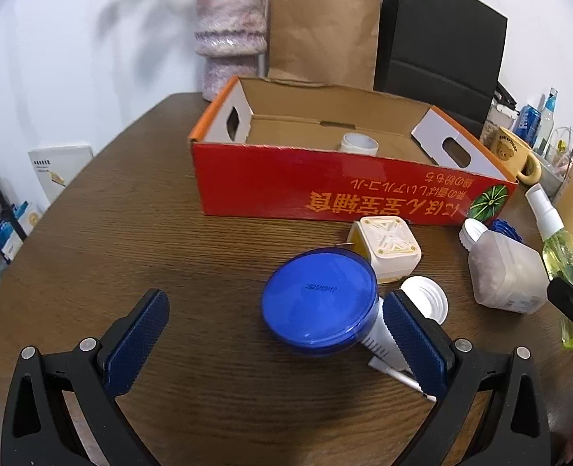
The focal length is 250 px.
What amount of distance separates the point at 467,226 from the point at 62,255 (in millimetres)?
375

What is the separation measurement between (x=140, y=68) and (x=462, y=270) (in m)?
0.690

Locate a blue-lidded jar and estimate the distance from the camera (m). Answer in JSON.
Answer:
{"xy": [320, 299], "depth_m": 0.129}

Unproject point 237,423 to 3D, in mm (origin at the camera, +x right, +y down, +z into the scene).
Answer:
(-24, 100, 104)

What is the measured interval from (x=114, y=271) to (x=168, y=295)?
5.2 cm

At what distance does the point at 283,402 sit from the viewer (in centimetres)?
11.5

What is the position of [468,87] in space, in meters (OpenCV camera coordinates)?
(0.355, -0.268, 0.330)

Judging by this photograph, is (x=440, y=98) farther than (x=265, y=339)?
Yes

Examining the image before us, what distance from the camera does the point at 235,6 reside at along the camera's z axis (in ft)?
0.875

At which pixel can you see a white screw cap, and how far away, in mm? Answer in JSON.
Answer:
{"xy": [427, 295], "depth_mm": 151}

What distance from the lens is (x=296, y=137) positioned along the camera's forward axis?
321 mm

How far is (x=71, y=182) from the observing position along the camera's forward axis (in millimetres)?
222

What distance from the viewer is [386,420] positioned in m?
0.107

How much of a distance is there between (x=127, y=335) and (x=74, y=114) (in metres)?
0.800

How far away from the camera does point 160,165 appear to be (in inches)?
10.03

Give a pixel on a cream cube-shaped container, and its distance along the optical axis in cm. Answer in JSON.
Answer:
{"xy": [388, 250], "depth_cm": 15.6}

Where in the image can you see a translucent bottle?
(503,272)

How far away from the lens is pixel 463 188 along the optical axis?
0.610ft

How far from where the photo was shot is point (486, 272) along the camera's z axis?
15.1 cm

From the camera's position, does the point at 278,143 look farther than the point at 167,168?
Yes

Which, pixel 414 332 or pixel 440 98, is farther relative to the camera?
pixel 440 98
